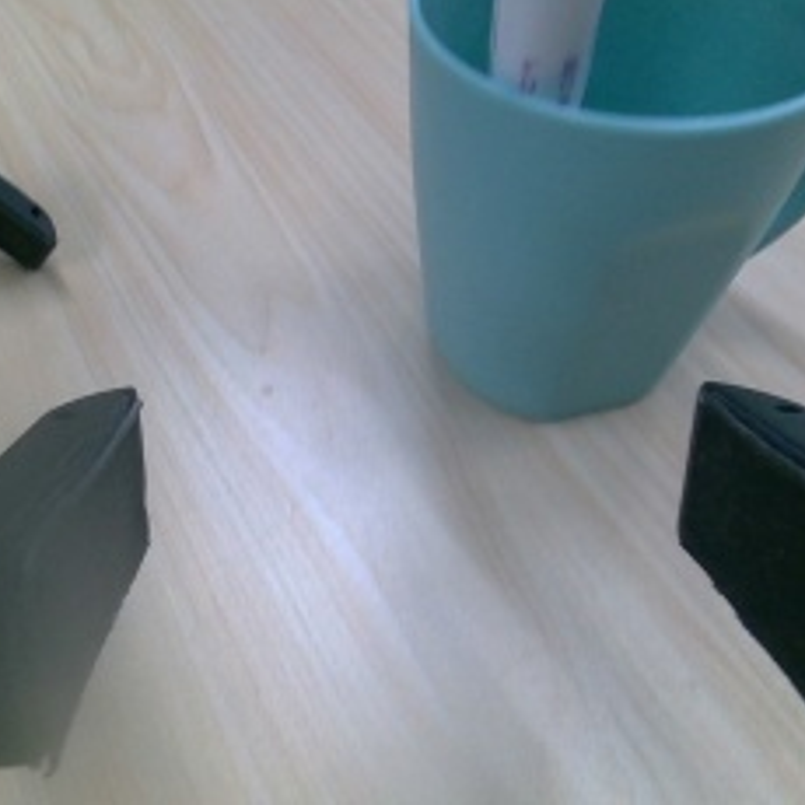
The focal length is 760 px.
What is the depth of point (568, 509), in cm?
19.2
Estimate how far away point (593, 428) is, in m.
0.206
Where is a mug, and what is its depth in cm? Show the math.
Pixel: (624, 211)
Edge pixels: (414, 192), (789, 192)
Span in the image = 789 - 414 = 375 px
True span ≈ 7.5 cm
Depth = focal length * true span / span in the image = 760 * 7.5 / 375 = 15.2 cm
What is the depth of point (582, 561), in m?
0.184
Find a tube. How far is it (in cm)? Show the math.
Pixel: (547, 26)
Edge pixels: (491, 27), (592, 35)
Span in the image = sqrt((592 - 491)^2 + (35 - 27)^2) = 101 px
True span ≈ 1.7 cm
Depth = focal length * true span / span in the image = 760 * 1.7 / 101 = 12.8 cm
